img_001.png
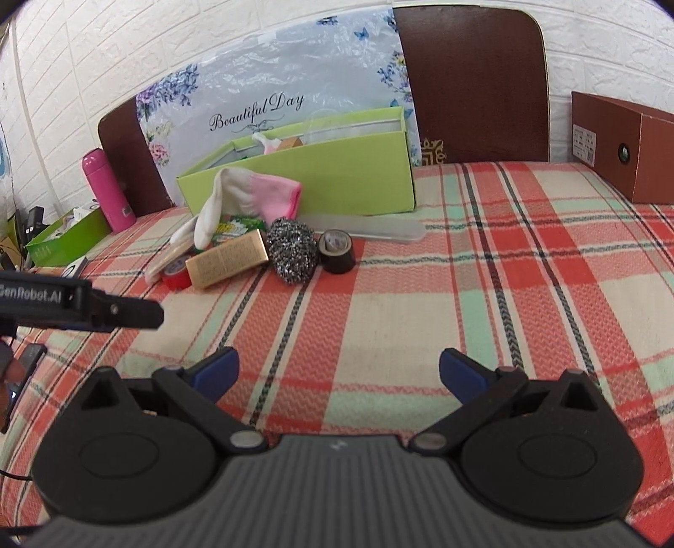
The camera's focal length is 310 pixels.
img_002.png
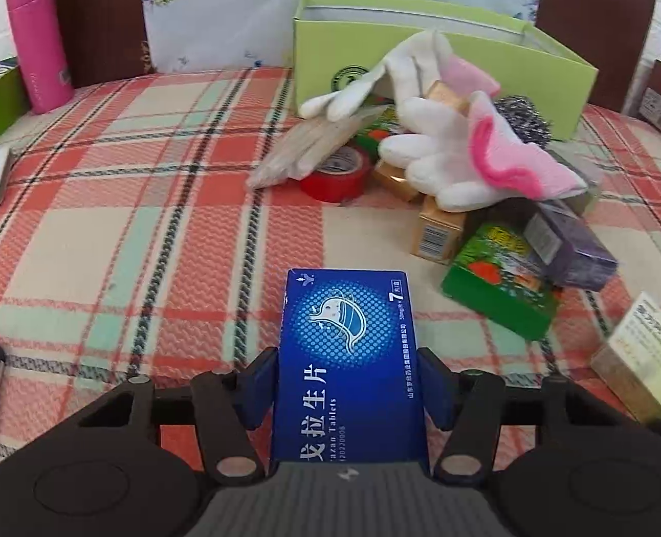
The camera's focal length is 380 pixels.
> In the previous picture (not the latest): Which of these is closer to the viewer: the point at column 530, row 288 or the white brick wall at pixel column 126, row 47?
point at column 530, row 288
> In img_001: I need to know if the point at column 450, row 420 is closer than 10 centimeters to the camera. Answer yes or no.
Yes.
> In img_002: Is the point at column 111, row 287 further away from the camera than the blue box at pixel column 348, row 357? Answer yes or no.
Yes.
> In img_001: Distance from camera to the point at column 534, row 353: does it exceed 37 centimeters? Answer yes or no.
No.
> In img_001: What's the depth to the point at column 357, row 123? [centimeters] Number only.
40.9
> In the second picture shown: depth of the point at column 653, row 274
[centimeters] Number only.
21.3
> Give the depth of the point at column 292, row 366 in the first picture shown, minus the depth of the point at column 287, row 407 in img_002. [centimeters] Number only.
7.1
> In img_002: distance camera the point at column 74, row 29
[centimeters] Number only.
33.7
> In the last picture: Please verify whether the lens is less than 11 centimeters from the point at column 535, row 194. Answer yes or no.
No.
